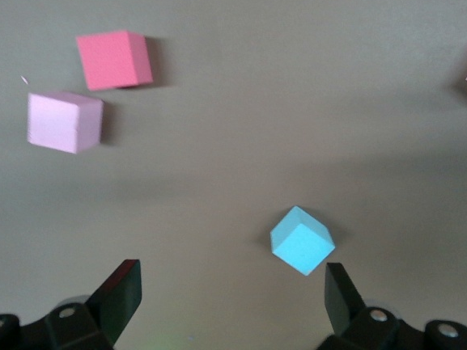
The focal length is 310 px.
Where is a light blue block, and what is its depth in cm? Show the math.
Position in the image: (301, 241)
Edge pixels: (284, 262), (317, 221)
Span in pixels = √((317 − 284)² + (262 − 221)²) = 53 px
Actual span ≈ 7.6 cm
Distance = focal length × actual span ÷ span in pixels = 310 × 7.6 ÷ 53 = 44.5 cm
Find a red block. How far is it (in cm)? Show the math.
Position in the image: (113, 59)
Edge pixels: (82, 64), (149, 55)
Span in pixels = √((149 − 82)² + (64 − 55)²) = 68 px
Actual span ≈ 8.0 cm
Distance = focal length × actual span ÷ span in pixels = 310 × 8.0 ÷ 68 = 36.5 cm
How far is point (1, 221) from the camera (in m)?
0.486
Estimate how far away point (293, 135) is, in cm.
44.1
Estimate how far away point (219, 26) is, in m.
0.404
